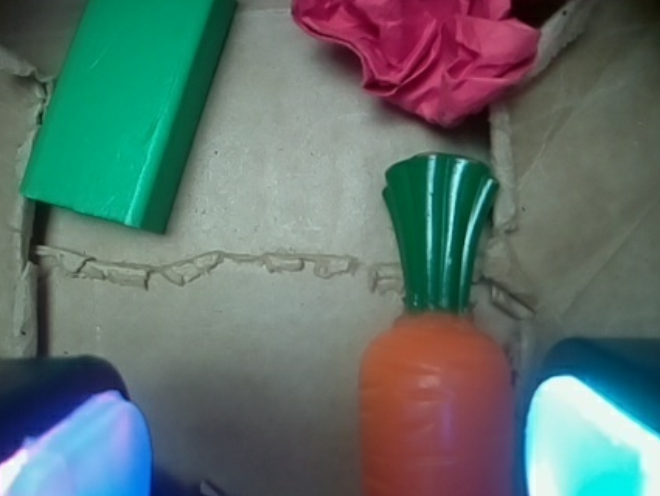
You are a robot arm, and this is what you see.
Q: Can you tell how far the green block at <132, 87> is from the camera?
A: The depth is 10.5 cm.
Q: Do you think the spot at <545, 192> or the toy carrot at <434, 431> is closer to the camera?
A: The toy carrot at <434, 431> is closest.
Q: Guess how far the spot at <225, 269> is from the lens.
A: Looks like 11.6 cm.
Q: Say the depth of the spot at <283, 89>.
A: Approximately 11.7 cm.
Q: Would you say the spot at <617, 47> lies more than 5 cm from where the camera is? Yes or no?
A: Yes.
